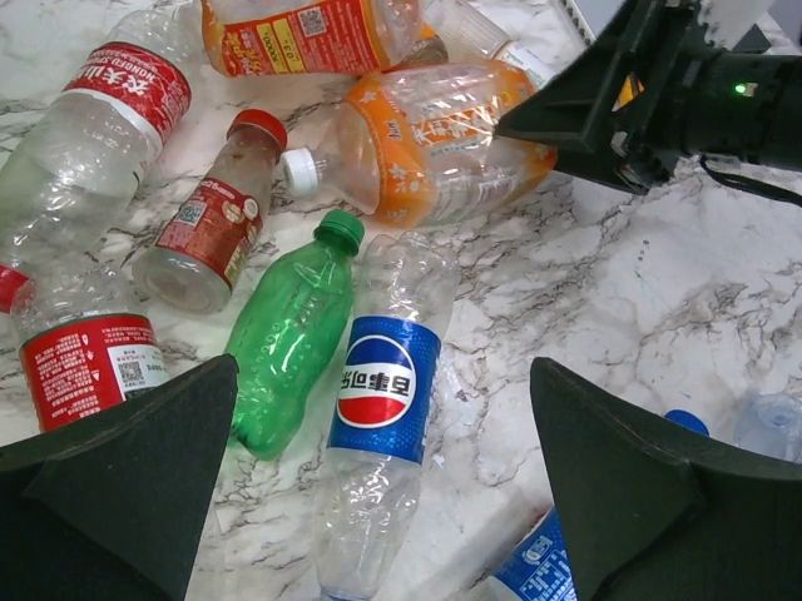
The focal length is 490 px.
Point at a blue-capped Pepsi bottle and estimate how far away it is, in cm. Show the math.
Position in the image: (407, 281)
Opposite edges: (335, 409), (427, 426)
Apparent size = √((427 − 335)² + (426 − 409)²) = 94 px
Real size ≈ 5.2 cm
Distance from the camera = focal length × real size ÷ apparent size = 490 × 5.2 ÷ 94 = 27.1 cm
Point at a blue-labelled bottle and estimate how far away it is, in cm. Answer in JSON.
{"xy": [535, 575], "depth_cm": 25.7}
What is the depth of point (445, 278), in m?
0.336
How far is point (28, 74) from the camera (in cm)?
35.8
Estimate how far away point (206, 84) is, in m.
0.388
